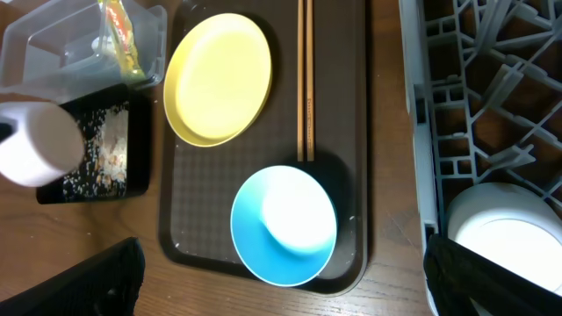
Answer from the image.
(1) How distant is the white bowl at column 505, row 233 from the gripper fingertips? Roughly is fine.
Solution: 15 centimetres
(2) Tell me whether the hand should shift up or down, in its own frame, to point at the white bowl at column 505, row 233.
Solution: down
